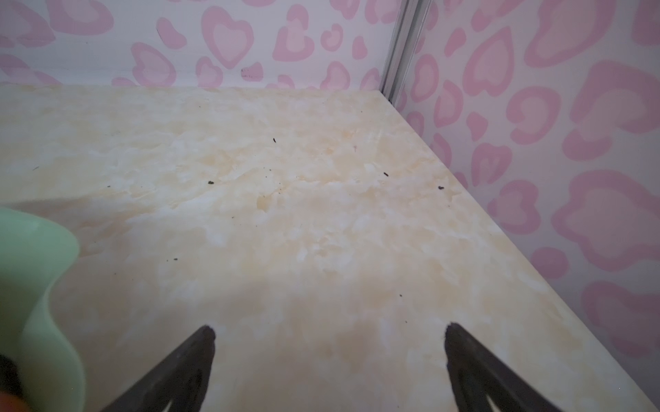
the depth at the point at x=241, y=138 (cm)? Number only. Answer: 28.8
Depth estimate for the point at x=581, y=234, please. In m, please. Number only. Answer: 0.238
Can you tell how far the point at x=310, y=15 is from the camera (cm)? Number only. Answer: 36.8
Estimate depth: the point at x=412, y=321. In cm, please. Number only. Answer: 17.2
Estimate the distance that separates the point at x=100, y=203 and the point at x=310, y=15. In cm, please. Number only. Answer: 36.9
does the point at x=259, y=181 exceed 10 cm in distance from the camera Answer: Yep
